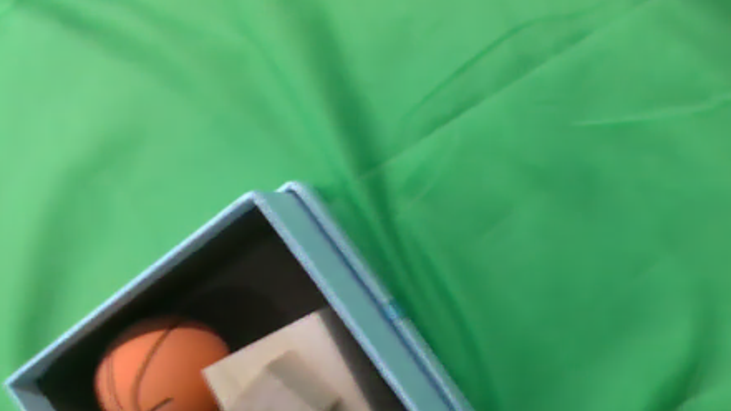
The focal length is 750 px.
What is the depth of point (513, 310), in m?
0.374
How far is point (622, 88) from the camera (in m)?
0.363
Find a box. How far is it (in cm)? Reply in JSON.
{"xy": [267, 265], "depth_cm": 38.5}
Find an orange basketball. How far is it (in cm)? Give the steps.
Position in the image: (153, 391)
Edges: (98, 368), (208, 386)
Size in pixels = √((208 - 98)² + (386 - 368)²) = 111 px
Physical size ≈ 4.9 cm
Depth = focal length · physical size / size in pixels = 750 · 4.9 / 111 = 33.1 cm
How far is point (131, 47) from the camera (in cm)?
39.3
